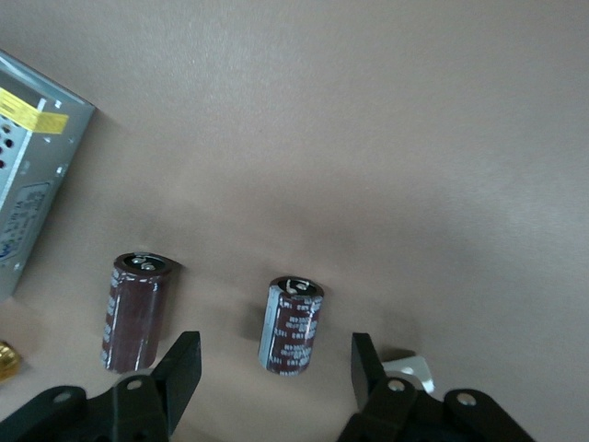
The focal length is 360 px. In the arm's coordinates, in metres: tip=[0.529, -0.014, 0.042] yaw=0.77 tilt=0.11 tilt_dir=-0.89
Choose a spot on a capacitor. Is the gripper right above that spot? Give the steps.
Capacitor: pixel (292, 324)
Where the gripper would land: (278, 333)
Error right in the picture ≈ 0.008 m
Error up in the picture ≈ 0.005 m
Picture right, in the arm's axes = (cos(yaw), sin(yaw)) = (cos(0.77), sin(0.77)) = (0.718, 0.696)
Picture up, in the arm's axes = (-sin(yaw), cos(yaw)) = (-0.696, 0.718)
Move = error right × picture right + error up × picture up = 0.008 × (0.718, 0.696) + 0.005 × (-0.696, 0.718) = (0.002, 0.009) m
Goal = tip + move = (0.529, -0.014) + (0.002, 0.009) = (0.531, -0.005) m
Distance to move = √(0.002² + 0.009²) = 0.009 m
Lined up (within 0.02 m)? 0.009 < 0.02, so yes
